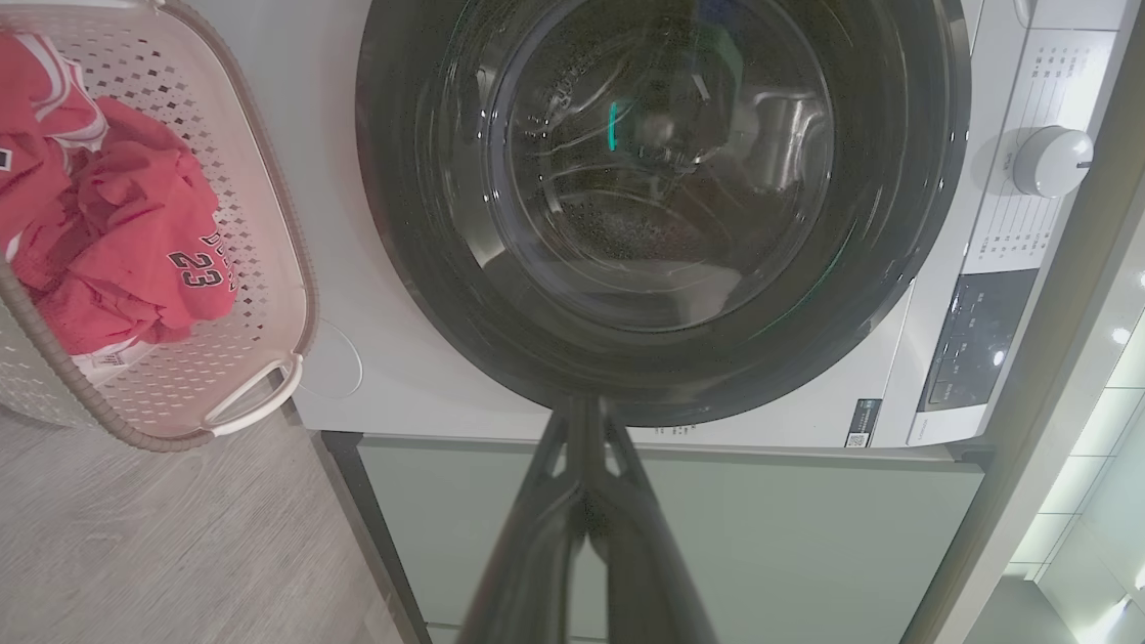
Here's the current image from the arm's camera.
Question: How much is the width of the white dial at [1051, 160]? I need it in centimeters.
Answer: Approx. 6.2 cm

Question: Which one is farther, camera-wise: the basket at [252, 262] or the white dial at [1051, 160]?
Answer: The basket

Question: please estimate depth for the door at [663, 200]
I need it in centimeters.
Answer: Approx. 48.2 cm

